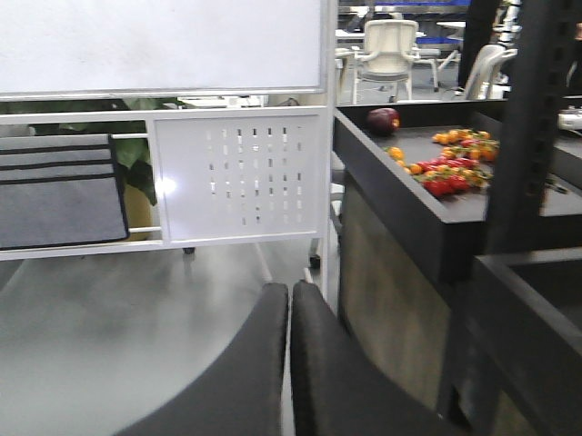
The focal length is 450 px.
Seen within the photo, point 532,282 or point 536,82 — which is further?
point 532,282

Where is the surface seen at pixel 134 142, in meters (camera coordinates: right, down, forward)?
(-0.566, -0.224, 1.644)

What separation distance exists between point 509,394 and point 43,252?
113.3 cm

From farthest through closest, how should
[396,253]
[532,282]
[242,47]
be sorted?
[242,47] → [396,253] → [532,282]

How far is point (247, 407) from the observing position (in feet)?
0.21

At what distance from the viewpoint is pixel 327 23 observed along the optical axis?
3.588 feet

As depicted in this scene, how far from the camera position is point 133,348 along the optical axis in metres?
1.46

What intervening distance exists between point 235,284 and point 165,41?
1030 mm

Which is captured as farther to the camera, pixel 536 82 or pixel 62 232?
pixel 62 232

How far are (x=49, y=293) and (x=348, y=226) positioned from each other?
47.64 inches

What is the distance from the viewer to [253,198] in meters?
1.25

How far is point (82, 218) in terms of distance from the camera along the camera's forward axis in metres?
1.19

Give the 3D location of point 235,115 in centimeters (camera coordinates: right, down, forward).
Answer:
(-13.6, -22.2, 113.8)

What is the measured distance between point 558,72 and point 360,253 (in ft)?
2.46

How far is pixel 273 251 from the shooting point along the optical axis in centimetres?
205.6

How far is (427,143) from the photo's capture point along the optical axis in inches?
46.19

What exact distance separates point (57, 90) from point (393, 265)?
0.87m

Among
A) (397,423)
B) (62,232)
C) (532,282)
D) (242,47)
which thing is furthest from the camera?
(62,232)

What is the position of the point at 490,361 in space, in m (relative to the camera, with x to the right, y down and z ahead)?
(0.269, 0.213, 0.607)

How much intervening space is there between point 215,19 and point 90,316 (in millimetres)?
1137

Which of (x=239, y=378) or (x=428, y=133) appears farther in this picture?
(x=428, y=133)

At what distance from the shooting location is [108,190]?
1.16 meters

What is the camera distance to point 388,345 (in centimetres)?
103.6
